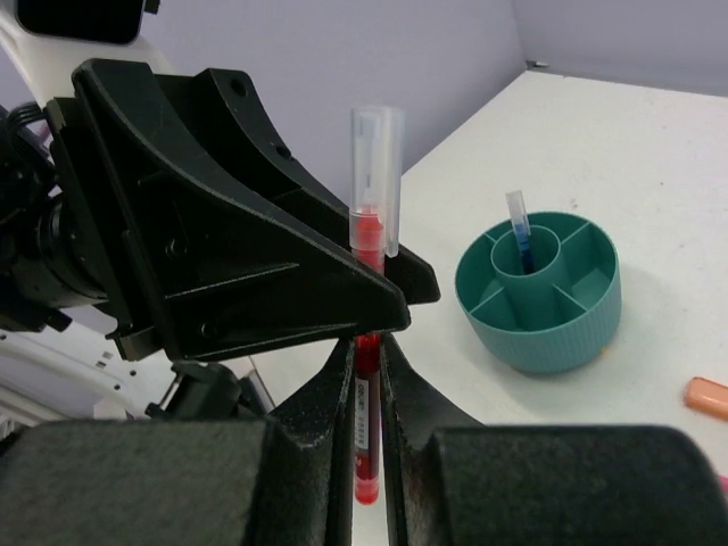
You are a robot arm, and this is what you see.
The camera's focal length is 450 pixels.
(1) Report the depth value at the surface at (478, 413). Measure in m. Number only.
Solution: 0.454
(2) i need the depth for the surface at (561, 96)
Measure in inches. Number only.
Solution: 28.8
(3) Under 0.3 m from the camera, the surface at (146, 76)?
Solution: Yes.
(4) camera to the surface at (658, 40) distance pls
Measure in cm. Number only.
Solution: 63.3
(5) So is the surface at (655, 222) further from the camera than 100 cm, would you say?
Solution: No.
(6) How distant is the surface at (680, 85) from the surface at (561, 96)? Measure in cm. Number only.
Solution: 16.5
